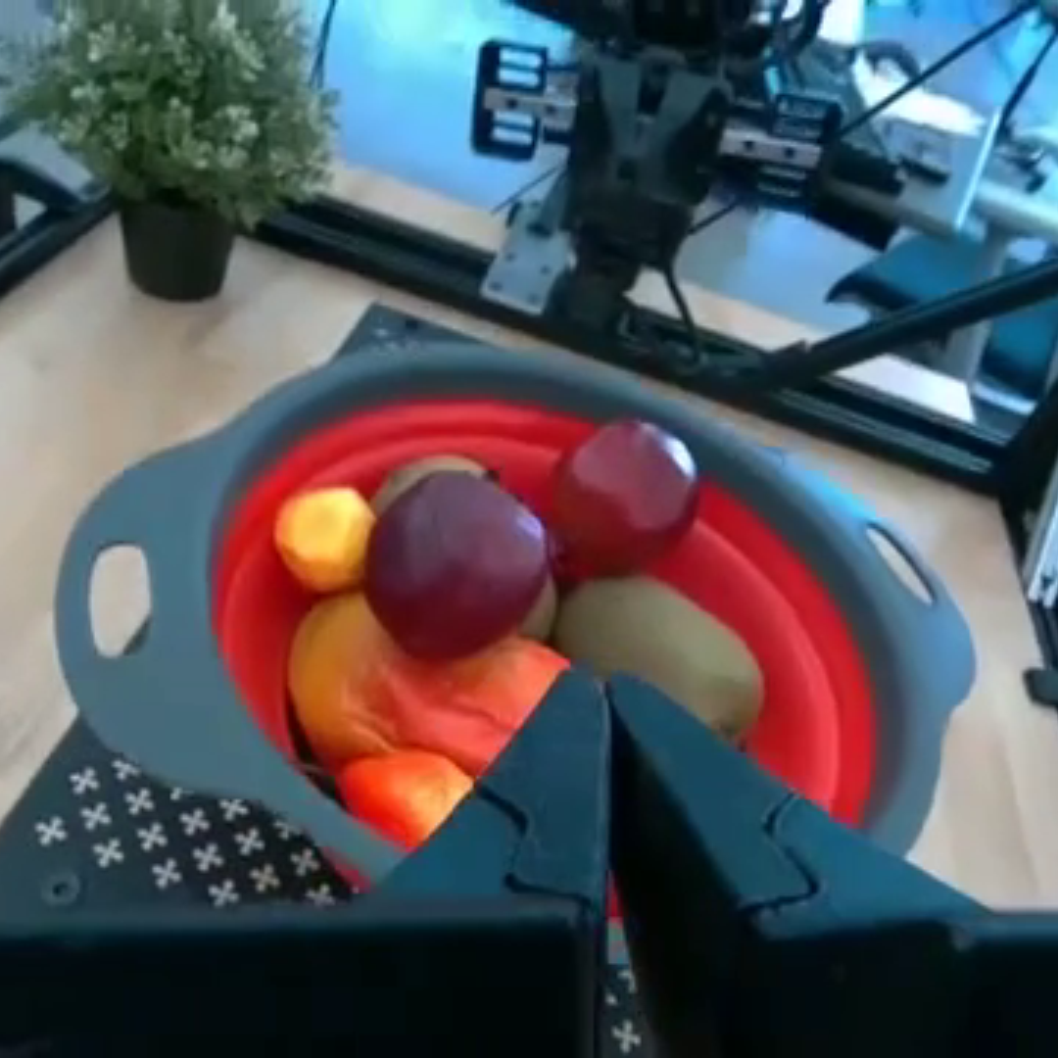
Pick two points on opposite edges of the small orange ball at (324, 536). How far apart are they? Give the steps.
Physical size ≈ 2.8 cm
Edge pixels: (324, 489), (324, 592)
Size in pixels = 592 − 489 = 103 px
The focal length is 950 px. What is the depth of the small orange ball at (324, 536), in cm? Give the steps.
Depth = focal length × physical size ÷ size in pixels = 950 × 2.8 ÷ 103 = 25.8 cm
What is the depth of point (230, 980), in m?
0.036
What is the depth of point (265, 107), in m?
0.542
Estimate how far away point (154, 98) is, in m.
0.519
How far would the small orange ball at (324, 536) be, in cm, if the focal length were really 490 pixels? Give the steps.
Depth = focal length × physical size ÷ size in pixels = 490 × 2.8 ÷ 103 = 13.3 cm
